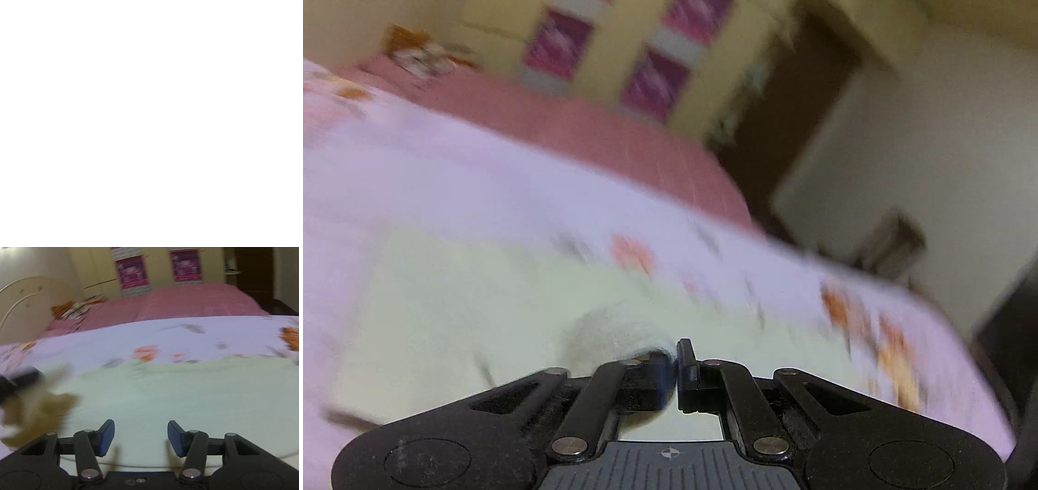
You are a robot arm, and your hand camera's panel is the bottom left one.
In this image, the depth of the bed at [192, 302] is roughly 125.3 cm.
The bed at [192, 302] and point [186, 420] sit about 124.4 cm from each other.
Between point [264, 299] and point [3, 337], the lens is nearest to point [3, 337].
From the lens, point [186, 420] is about 19.1 cm away.
Between point [166, 468] and point [87, 337], the one more in the foreground is point [166, 468].
Comparing point [106, 411] with point [140, 281], the object at greater depth is point [140, 281].
